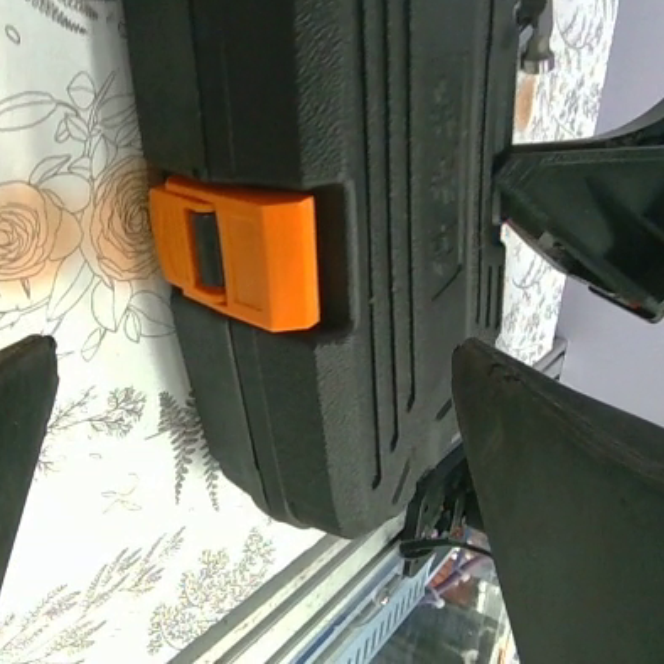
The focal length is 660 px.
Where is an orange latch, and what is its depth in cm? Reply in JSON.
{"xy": [235, 243], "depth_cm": 17.5}
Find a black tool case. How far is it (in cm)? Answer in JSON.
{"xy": [321, 2], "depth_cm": 14.4}
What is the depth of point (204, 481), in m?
0.254
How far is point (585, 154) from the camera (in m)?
0.245
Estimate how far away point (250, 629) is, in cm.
30.8
